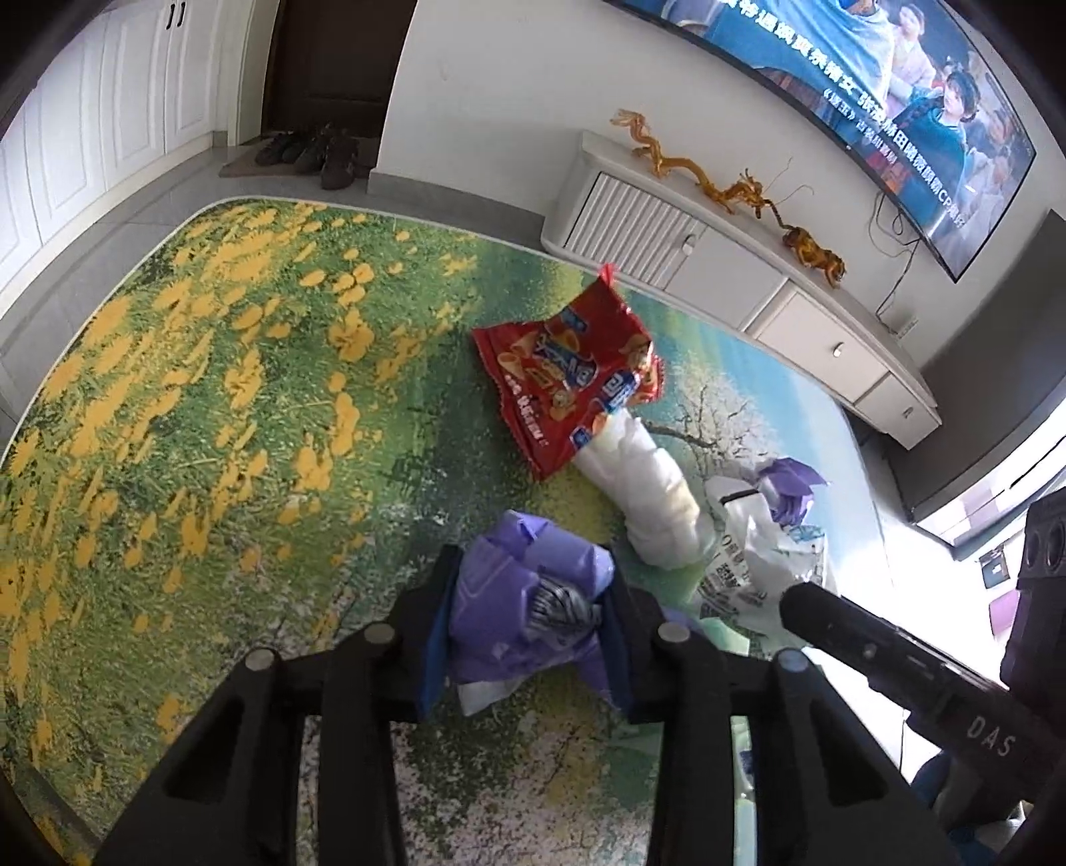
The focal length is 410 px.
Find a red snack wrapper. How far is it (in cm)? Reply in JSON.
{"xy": [565, 374], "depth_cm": 16.4}
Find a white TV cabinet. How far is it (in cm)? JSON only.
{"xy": [732, 267], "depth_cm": 89.5}
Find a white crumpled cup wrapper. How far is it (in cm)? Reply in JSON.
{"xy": [645, 493], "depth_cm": 14.6}
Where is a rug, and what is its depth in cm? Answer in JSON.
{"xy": [200, 400], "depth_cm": 13.3}
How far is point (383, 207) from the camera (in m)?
1.083
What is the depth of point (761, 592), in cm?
12.2
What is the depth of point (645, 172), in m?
0.778
